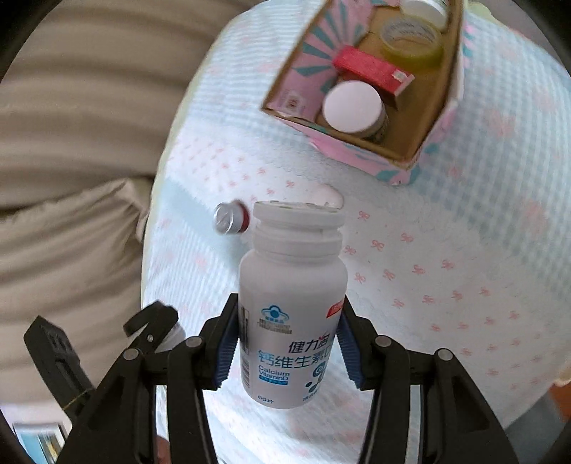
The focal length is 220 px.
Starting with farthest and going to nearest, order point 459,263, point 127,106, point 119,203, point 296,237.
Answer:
point 119,203 → point 127,106 → point 459,263 → point 296,237

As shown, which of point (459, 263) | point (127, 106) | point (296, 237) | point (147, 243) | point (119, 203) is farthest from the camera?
point (147, 243)

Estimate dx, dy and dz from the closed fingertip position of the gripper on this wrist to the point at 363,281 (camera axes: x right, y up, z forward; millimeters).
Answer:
(99, -12, 139)

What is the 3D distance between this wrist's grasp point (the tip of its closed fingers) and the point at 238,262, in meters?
0.28

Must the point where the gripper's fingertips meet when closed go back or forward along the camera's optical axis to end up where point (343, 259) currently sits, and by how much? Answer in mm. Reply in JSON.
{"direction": "forward", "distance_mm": 153}

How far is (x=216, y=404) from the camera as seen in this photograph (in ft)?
1.65

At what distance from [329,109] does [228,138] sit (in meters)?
0.25

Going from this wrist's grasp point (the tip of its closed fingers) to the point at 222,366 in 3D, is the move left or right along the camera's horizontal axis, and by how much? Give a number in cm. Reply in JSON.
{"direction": "left", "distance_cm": 2.6}

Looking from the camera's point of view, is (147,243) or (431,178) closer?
(431,178)

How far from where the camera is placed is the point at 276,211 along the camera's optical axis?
8.2 cm

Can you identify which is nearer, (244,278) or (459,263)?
(244,278)

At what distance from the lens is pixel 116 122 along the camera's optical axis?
1.495 feet

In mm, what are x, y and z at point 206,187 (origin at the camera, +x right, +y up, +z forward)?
(-173, 120, 439)

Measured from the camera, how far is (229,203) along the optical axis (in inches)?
14.33

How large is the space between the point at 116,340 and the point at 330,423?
1.13 meters

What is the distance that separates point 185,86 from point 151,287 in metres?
0.72

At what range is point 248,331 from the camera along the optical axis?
3.54 inches

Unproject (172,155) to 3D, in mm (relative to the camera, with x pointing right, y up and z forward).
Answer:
(-314, 244, 510)

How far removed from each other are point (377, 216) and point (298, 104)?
0.591ft

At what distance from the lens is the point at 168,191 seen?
0.54 m

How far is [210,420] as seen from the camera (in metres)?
0.54

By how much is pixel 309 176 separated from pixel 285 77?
0.14 meters

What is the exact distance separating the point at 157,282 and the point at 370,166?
690 millimetres

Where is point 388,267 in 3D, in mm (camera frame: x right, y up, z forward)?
(126, -29, 248)

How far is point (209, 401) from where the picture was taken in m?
0.52

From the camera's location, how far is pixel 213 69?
409 millimetres

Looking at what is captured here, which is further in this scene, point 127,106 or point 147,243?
point 147,243
